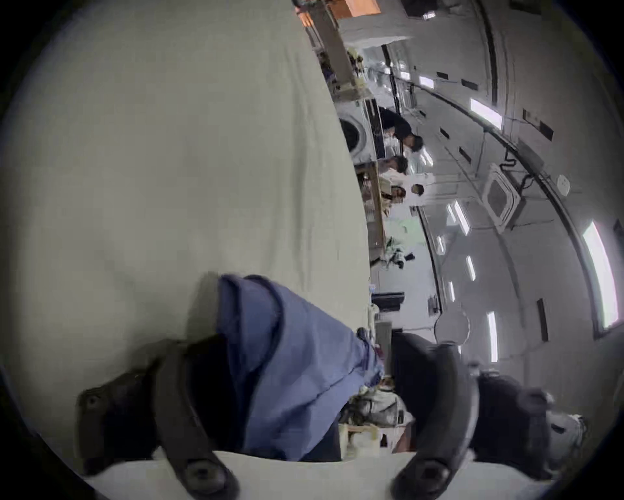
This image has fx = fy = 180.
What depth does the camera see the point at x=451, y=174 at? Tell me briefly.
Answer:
Depth: 18.6 ft.
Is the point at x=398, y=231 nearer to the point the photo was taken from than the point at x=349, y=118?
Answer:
Nope
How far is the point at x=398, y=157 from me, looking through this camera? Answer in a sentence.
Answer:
It's 6.8 ft away.
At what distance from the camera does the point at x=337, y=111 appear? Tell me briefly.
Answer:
Depth: 3.8 ft.
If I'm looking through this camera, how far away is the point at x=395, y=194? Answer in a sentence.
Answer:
Its depth is about 8.7 ft.
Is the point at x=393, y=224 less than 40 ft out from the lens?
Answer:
Yep
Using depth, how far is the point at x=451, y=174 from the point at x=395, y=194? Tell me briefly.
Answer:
Best guess: 18.7 ft.
